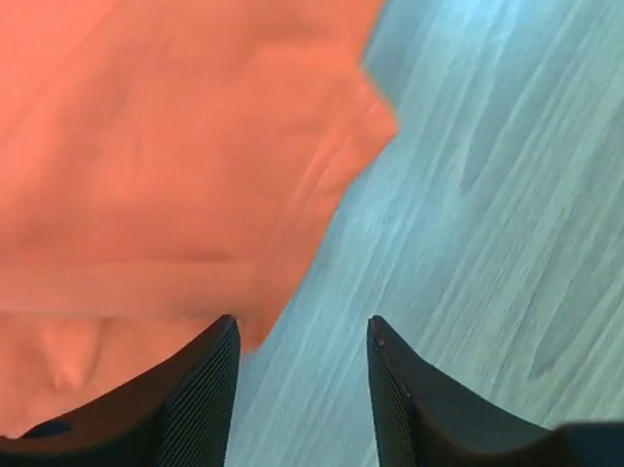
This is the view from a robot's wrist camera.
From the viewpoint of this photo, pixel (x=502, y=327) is 22.4 cm away.
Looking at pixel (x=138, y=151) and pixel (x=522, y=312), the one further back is pixel (x=522, y=312).
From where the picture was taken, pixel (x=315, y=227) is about 18.5 cm away.
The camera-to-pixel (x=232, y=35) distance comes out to 17.9 cm.
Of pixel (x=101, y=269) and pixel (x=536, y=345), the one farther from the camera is pixel (x=536, y=345).
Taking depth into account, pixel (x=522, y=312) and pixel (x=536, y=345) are 1.8 cm apart.
